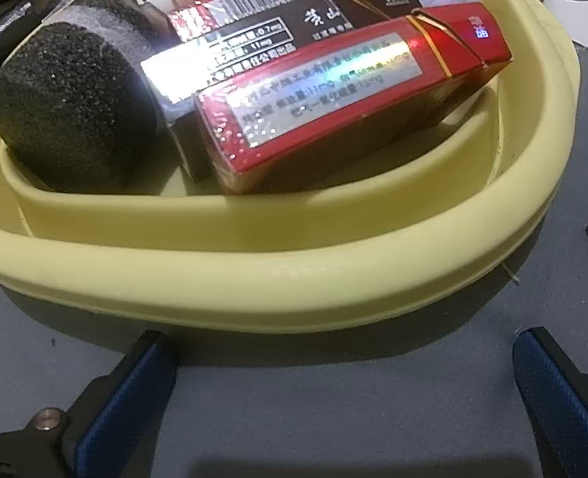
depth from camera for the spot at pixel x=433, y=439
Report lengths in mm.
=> Approx. 82mm
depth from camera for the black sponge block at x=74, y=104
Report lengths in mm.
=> Approx. 91mm
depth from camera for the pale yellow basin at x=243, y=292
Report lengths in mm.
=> Approx. 74mm
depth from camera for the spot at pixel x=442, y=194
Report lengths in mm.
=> Approx. 102mm
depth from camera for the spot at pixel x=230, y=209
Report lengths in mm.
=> Approx. 92mm
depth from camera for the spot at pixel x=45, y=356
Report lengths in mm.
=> Approx. 107mm
